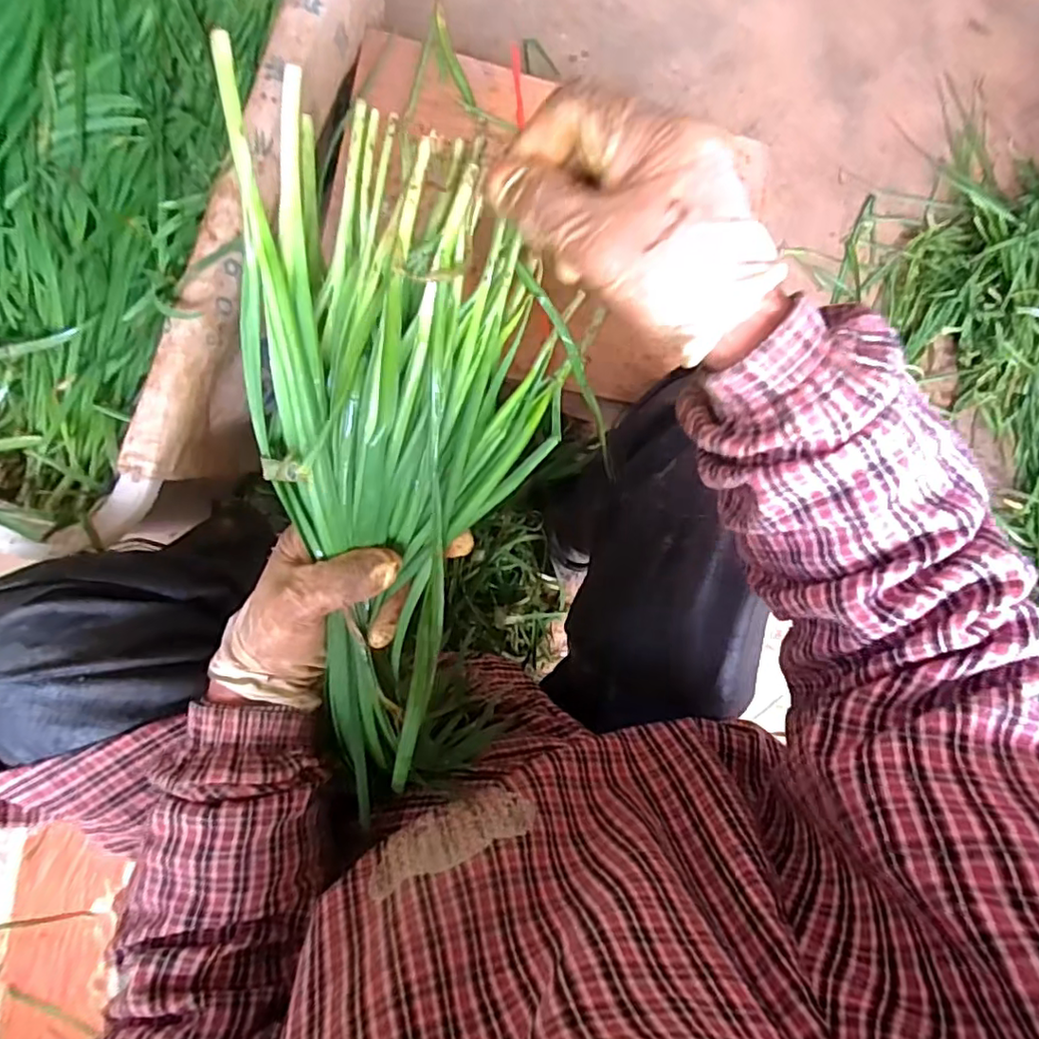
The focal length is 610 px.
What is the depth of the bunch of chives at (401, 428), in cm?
33.6
